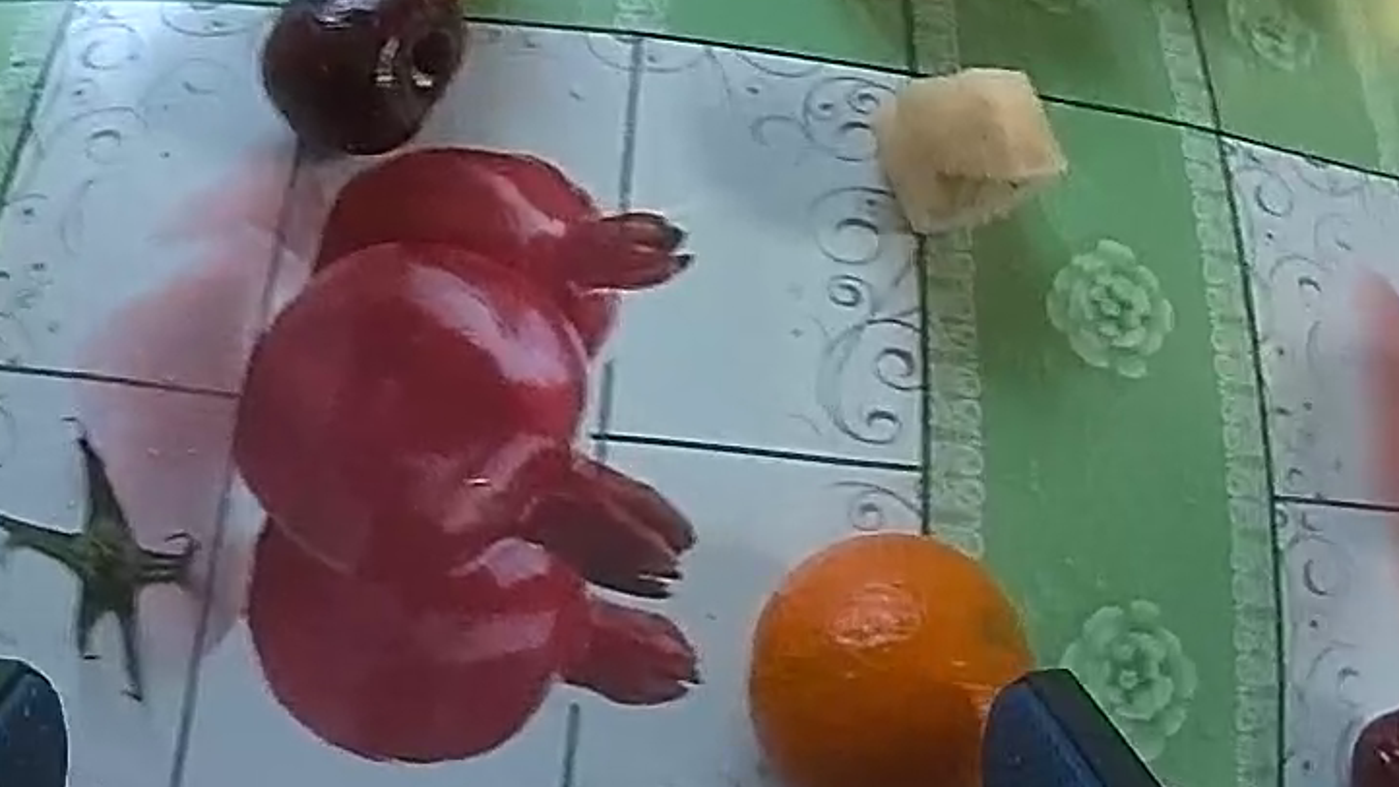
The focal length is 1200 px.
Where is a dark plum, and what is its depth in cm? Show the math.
Position in the image: (365, 59)
Edges: (284, 6), (431, 113)
Size in pixels = sqrt((431 - 284)**2 + (113 - 6)**2) = 182 px
Actual size ~ 2.6 cm
Depth = focal length * actual size / size in pixels = 1200 * 2.6 / 182 = 17.1 cm
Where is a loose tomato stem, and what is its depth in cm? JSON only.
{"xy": [103, 559], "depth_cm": 15.2}
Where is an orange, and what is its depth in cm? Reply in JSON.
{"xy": [888, 685], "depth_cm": 12.3}
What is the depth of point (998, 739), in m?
0.108
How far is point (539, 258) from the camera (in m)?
0.171
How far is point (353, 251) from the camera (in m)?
0.170
